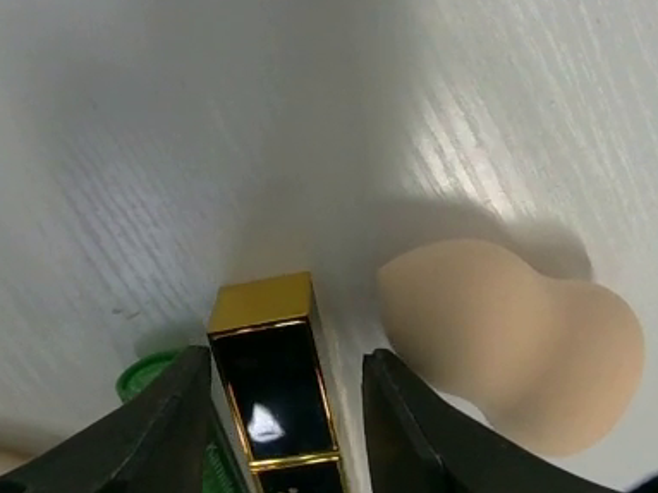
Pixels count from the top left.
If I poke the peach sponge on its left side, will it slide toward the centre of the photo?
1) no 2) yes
1)
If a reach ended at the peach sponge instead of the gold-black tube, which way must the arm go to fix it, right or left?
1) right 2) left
2)
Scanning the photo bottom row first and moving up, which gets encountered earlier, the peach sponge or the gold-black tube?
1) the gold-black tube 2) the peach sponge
1)
